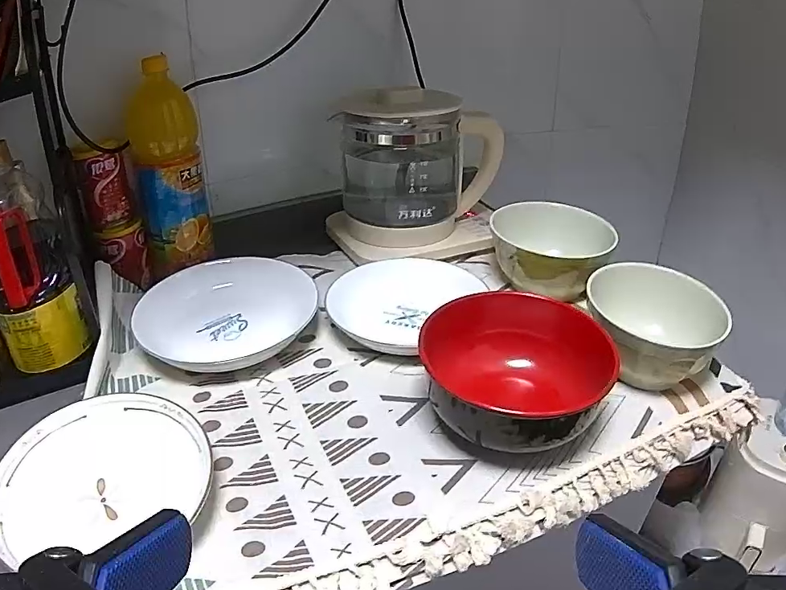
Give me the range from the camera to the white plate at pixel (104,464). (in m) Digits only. 0.458
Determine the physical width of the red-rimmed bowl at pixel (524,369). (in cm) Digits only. 15.4
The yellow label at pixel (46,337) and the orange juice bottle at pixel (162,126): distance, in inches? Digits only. 9.9
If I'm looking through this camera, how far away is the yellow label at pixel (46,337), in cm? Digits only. 51.0
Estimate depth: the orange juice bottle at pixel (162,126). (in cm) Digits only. 56.8
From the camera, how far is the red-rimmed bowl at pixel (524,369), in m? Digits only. 0.522
